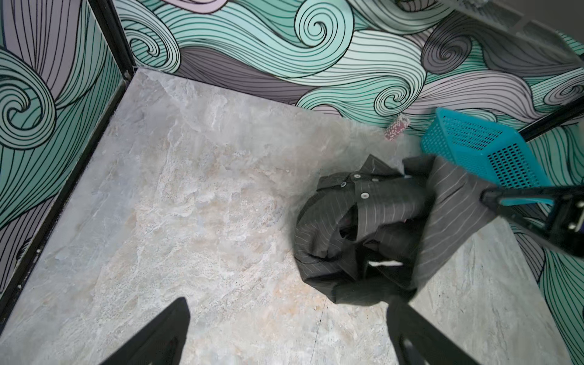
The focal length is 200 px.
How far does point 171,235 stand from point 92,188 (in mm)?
163

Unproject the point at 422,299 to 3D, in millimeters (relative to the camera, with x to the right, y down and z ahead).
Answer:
(298, 230, 452)

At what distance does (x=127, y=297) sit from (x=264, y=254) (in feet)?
0.73

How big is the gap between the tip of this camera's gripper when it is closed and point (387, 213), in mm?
231

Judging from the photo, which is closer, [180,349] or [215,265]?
[180,349]

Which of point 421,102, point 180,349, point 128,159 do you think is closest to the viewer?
point 180,349

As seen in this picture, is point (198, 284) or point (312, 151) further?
point (312, 151)

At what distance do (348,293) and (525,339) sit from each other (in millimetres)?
520

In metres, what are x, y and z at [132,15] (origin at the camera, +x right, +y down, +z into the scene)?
(-0.339, -0.351, 0.447)

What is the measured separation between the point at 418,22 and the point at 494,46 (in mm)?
204

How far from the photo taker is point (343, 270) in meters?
0.34

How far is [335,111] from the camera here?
647 millimetres

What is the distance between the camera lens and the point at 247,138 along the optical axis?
1.666 ft

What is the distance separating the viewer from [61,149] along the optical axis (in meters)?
0.39

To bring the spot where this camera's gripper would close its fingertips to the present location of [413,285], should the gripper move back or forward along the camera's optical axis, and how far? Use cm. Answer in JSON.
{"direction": "forward", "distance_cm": 16.8}

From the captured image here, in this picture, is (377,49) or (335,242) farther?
(377,49)

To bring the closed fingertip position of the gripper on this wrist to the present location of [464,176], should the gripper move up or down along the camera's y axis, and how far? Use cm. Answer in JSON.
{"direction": "up", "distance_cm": 6.4}

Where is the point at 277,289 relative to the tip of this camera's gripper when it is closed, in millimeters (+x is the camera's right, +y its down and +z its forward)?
(-18, 126, 287)

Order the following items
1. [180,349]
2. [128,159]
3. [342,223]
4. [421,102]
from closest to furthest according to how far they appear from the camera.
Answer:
[180,349] → [342,223] → [128,159] → [421,102]

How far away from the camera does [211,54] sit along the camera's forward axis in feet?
1.68

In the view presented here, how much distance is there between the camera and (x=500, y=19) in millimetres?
299

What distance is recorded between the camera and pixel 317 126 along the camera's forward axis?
23.25 inches

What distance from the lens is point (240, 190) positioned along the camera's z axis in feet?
1.46

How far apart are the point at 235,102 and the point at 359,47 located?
33.3 cm

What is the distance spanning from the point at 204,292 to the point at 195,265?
47 millimetres

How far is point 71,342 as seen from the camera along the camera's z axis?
28.4 cm

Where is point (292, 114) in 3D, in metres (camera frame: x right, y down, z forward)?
(0.013, -0.195, 0.584)
